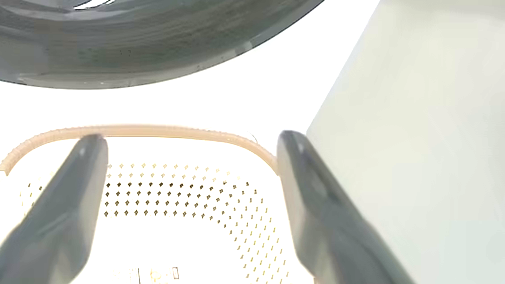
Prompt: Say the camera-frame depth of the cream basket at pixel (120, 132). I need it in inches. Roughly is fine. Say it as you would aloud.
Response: eighteen inches

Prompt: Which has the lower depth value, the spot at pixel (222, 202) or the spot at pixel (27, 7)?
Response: the spot at pixel (27, 7)

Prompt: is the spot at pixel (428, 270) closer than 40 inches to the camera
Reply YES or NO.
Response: YES

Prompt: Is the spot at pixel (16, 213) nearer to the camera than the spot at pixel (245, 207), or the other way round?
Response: the spot at pixel (16, 213)

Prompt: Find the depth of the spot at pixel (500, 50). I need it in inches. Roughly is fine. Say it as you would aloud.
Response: forty-nine inches

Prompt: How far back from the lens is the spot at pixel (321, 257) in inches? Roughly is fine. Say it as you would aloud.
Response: three inches

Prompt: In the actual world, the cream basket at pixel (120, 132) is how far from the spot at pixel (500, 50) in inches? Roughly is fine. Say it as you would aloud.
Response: forty-five inches

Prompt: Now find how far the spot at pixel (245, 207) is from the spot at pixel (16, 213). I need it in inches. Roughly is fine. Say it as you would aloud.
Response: ten inches

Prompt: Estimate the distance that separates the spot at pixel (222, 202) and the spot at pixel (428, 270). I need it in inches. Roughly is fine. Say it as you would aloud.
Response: twelve inches

